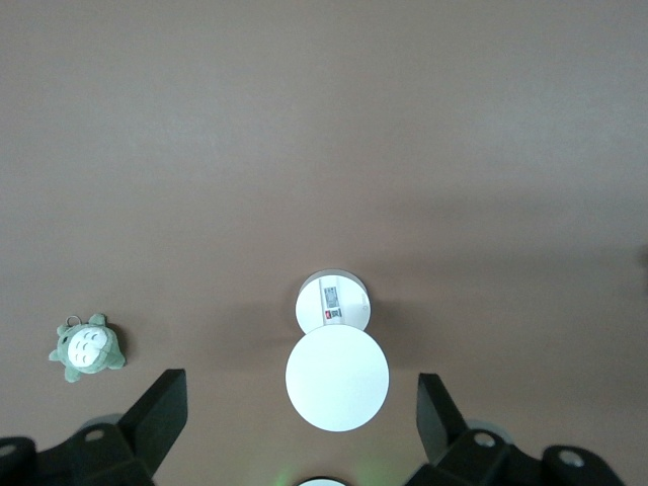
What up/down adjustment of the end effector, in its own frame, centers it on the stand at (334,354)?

The gripper should go 8.5 cm down.

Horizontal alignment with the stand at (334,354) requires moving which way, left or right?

Right, as far as I can tell.

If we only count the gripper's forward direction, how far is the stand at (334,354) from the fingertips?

Looks like 27.8 cm.

